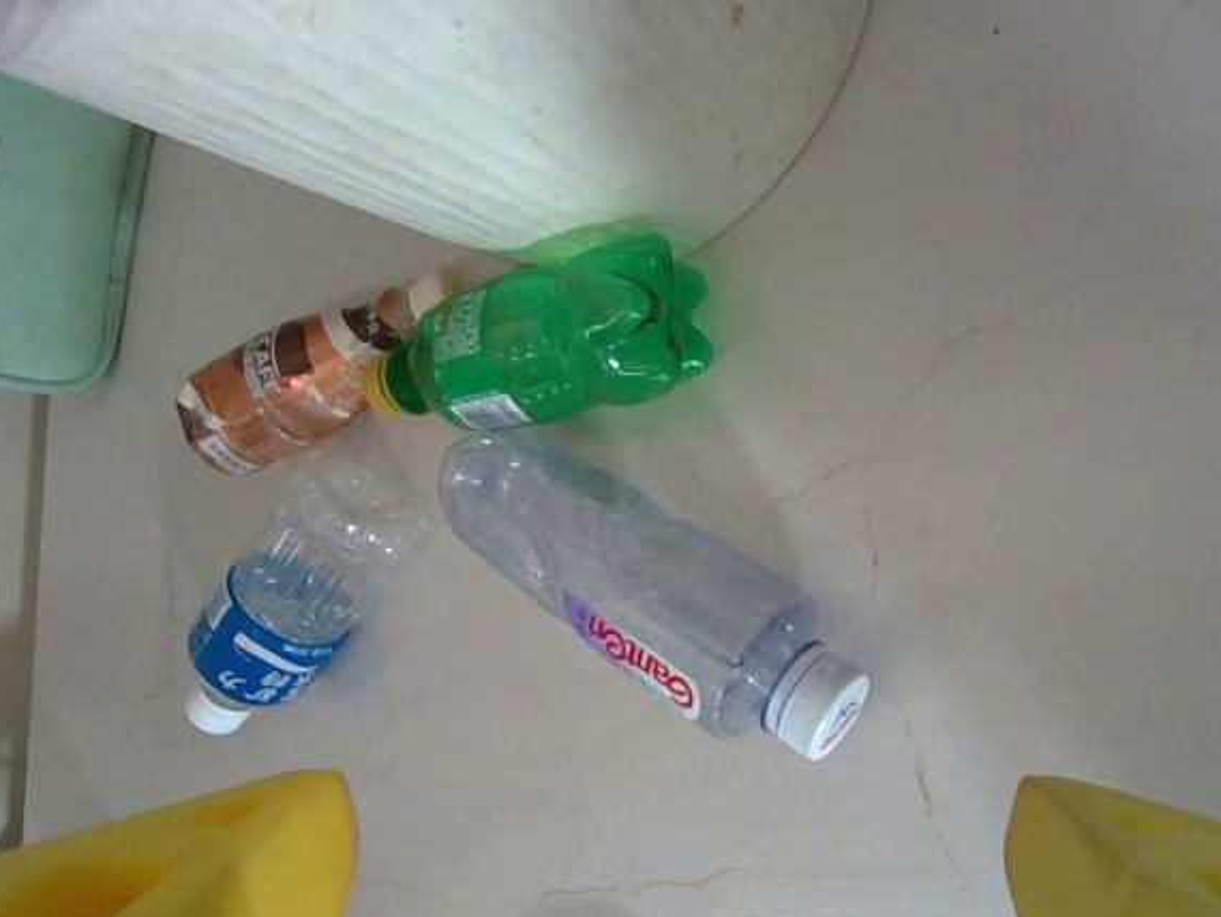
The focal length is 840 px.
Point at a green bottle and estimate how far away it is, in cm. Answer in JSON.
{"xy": [543, 343], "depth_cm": 30.2}
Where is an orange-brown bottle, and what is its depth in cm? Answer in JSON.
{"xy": [277, 395], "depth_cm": 39.5}
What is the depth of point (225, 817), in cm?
7.9
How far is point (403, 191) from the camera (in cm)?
26.0
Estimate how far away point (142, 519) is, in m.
0.561
